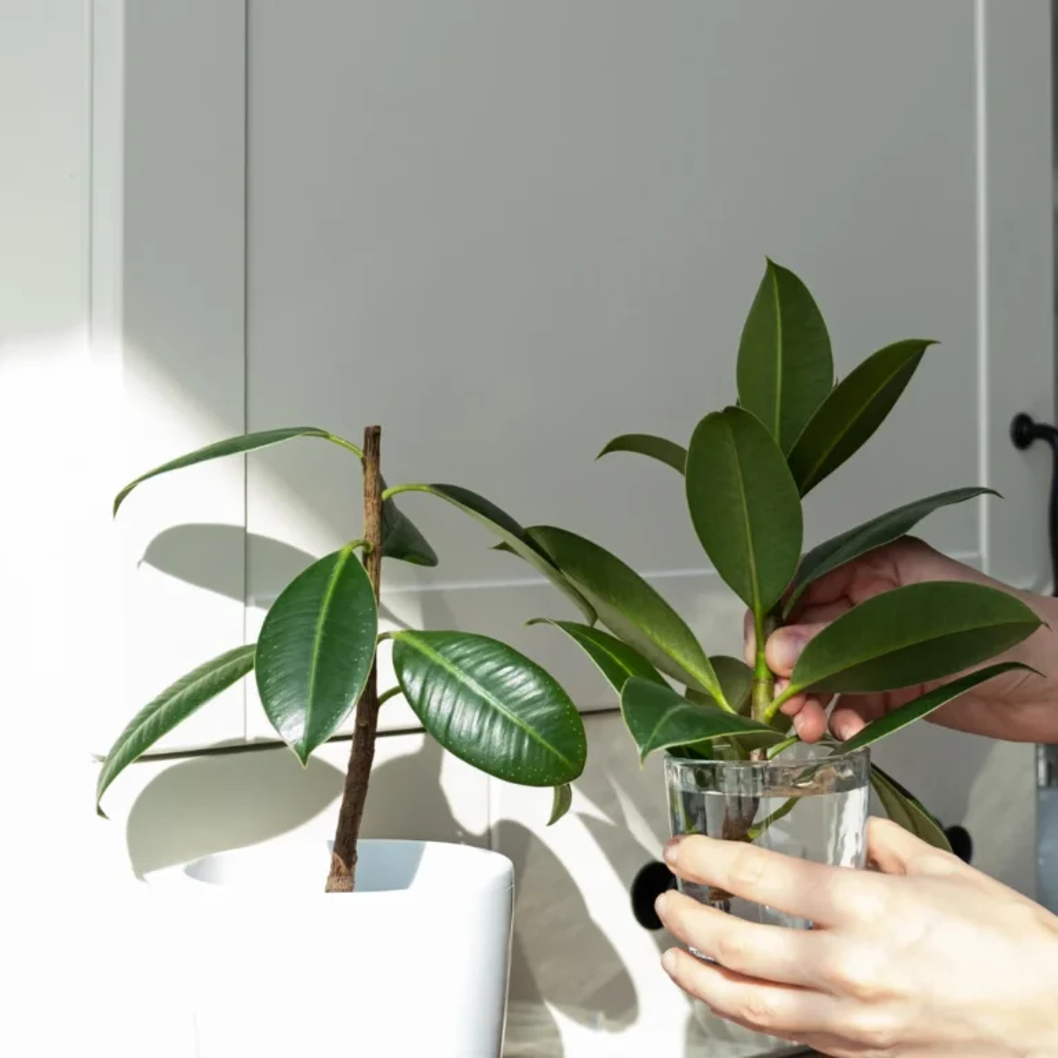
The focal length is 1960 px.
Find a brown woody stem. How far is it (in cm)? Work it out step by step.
Location: (372, 686)
Opposite edges: (347, 889), (376, 426)
Size in the image = √((376 − 347)² + (889 − 426)²) = 464 px
Real size ≈ 18.5 cm
Depth = focal length × real size ÷ size in the image = 1960 × 18.5 ÷ 464 = 78.1 cm
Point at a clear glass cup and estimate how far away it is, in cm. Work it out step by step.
Location: (774, 812)
Opposite edges: (670, 820), (867, 805)
Size in the image = √((867 − 670)² + (820 − 805)²) = 198 px
Real size ≈ 8.2 cm
Depth = focal length × real size ÷ size in the image = 1960 × 8.2 ÷ 198 = 81.2 cm
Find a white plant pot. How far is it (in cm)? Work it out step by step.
Location: (343, 952)
Opposite edges: (172, 947), (509, 955)
Size in the image = √((509 − 172)² + (955 − 947)²) = 337 px
Real size ≈ 12.9 cm
Depth = focal length × real size ÷ size in the image = 1960 × 12.9 ÷ 337 = 75.0 cm
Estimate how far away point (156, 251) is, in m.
0.856
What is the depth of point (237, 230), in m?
0.881
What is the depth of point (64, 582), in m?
0.864
